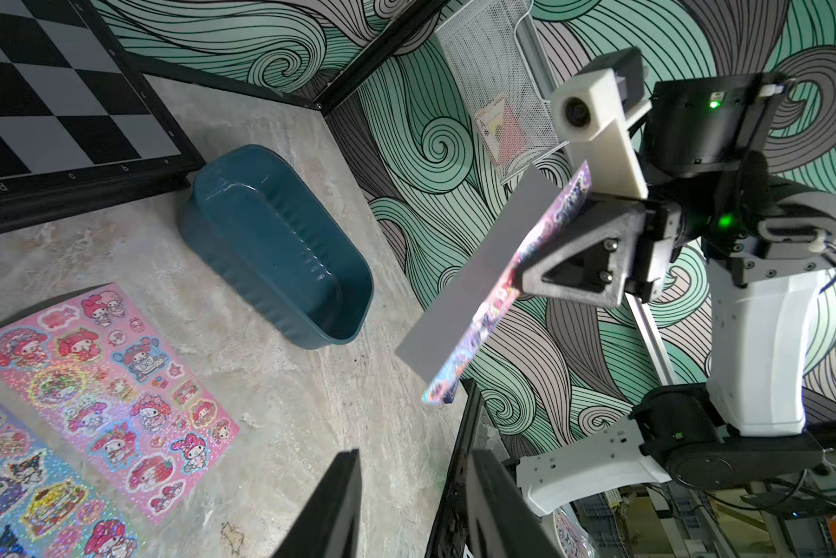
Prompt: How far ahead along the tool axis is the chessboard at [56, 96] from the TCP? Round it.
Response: Measured along the approach axis, the fingertips are short of the chessboard at [56, 96] by 23 cm.

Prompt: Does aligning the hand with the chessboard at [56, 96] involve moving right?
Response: nope

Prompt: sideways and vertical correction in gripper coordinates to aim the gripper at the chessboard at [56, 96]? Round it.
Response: To line the gripper up with the chessboard at [56, 96] in its own frame, it should move 29 cm to the left and 10 cm up.

